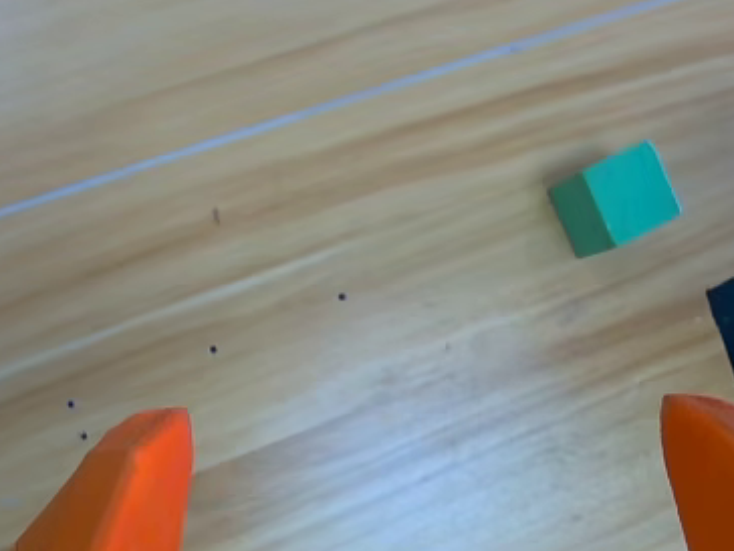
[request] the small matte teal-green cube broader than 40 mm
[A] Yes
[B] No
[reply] A
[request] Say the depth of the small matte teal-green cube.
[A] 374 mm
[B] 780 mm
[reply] A
